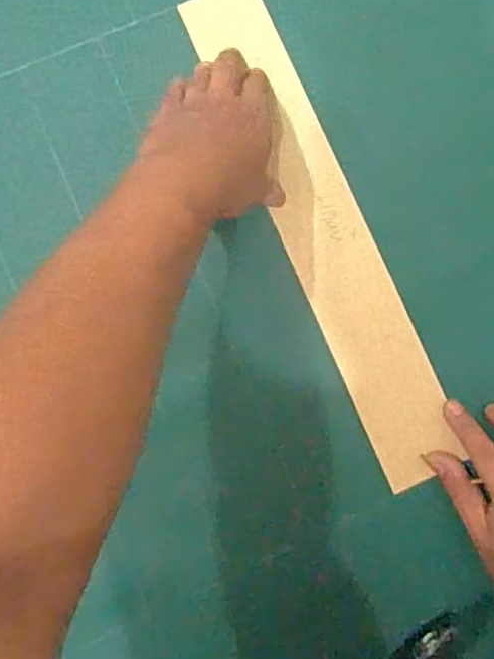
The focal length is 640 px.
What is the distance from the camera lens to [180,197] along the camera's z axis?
332mm

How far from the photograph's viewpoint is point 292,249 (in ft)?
1.58

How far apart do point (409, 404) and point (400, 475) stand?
0.05 m

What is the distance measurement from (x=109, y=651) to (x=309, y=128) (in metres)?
0.39

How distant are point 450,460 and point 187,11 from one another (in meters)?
0.40

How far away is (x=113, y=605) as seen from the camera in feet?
1.60

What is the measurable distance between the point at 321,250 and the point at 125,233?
7.95 inches

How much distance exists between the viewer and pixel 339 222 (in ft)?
1.58

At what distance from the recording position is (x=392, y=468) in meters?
0.48

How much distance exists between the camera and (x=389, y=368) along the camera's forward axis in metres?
0.48

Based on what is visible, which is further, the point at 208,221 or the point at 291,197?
the point at 291,197

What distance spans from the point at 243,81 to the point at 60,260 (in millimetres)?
221

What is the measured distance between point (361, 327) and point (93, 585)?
25.9 centimetres

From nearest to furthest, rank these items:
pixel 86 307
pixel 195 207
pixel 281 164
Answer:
pixel 86 307
pixel 195 207
pixel 281 164

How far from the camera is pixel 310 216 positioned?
481 millimetres

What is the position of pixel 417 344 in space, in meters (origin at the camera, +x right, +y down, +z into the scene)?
(0.131, 0.010, 0.484)

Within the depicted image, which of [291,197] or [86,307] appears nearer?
[86,307]

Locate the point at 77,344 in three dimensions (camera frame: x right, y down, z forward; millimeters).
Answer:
(-64, 4, 260)

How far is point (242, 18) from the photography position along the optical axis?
0.48 meters

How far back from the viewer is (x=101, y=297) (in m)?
0.28

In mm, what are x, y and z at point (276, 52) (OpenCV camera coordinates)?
(22, -221, 481)

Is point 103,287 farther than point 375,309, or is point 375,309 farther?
point 375,309

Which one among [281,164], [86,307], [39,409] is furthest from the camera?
[281,164]
